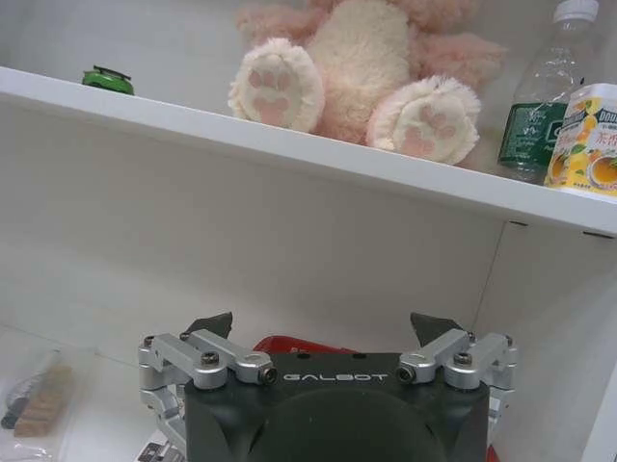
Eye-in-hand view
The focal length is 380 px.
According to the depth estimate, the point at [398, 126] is 26.4 cm from the camera.
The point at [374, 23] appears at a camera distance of 33.8 cm.
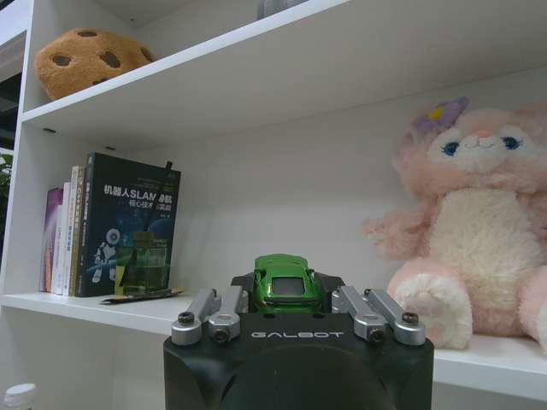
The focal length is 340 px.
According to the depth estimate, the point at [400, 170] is 43.3 cm from the camera.
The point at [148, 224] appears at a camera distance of 62.1 cm.
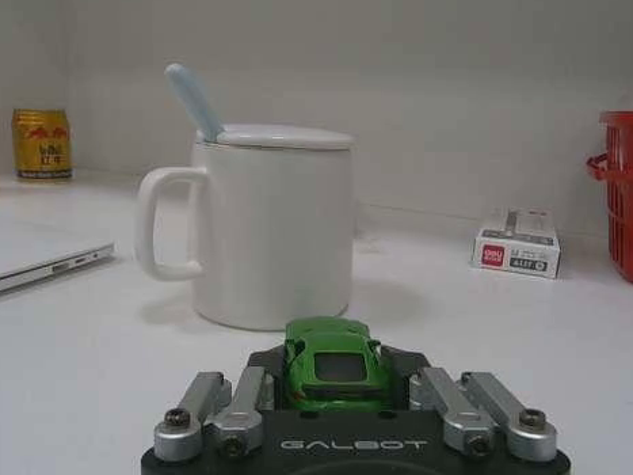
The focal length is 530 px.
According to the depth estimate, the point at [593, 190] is 50.9 cm from the camera.
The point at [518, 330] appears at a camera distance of 28.0 cm.
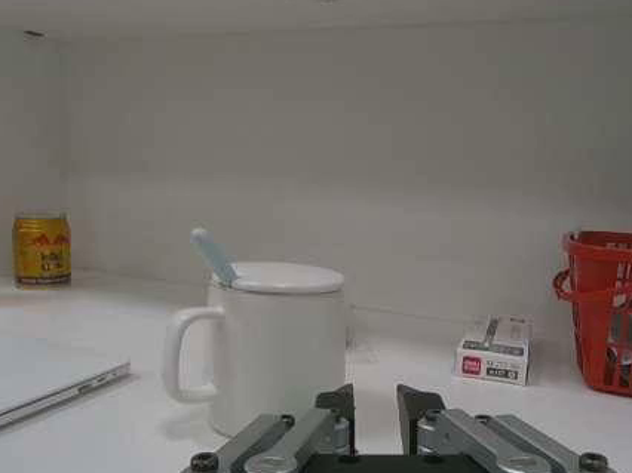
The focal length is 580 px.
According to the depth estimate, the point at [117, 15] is 69.1 cm from the camera.
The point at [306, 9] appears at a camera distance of 61.2 cm.
